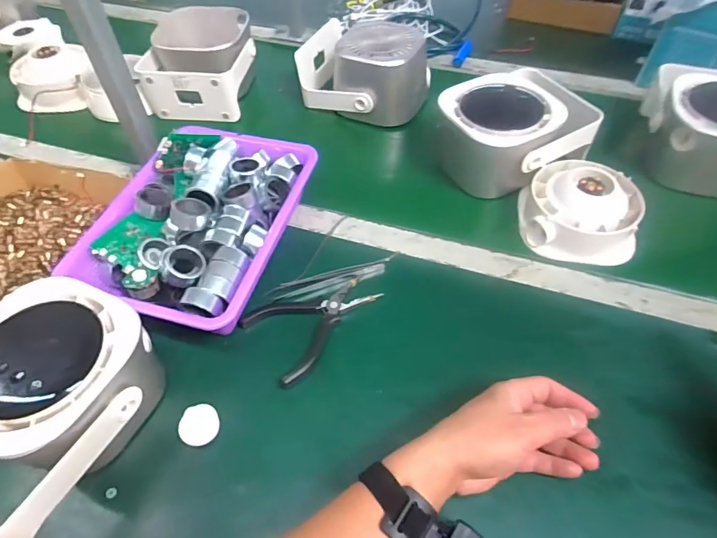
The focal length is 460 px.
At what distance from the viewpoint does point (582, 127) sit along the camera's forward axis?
1.925 ft

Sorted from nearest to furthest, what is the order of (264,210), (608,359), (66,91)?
(608,359) < (264,210) < (66,91)

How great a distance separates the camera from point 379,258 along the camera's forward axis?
557mm

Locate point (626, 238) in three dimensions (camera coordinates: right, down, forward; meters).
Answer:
(0.323, -0.037, 0.546)

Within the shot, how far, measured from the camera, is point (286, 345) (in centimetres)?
48.4

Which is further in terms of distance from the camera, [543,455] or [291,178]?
[291,178]

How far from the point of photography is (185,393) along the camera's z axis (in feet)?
1.510

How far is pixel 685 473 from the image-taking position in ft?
1.286

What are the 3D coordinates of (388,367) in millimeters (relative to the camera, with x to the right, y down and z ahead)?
(32, 101, 470)

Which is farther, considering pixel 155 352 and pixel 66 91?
pixel 66 91

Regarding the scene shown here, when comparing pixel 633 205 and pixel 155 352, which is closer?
pixel 155 352

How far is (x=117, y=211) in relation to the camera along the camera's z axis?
1.731 ft

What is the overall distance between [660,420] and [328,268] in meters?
0.365

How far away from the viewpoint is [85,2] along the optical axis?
45.6 centimetres

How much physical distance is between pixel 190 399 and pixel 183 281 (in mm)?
118

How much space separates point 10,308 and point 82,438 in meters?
0.141

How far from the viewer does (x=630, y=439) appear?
40.6 centimetres

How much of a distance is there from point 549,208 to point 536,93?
6.52 inches

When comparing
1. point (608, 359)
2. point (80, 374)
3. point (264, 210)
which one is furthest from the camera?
point (264, 210)

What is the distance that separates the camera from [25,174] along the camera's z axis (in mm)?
600

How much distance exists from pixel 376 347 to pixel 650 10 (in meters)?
0.787

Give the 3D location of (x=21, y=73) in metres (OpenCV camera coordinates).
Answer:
(-0.567, -0.329, 0.770)

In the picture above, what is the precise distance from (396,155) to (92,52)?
46.4 cm
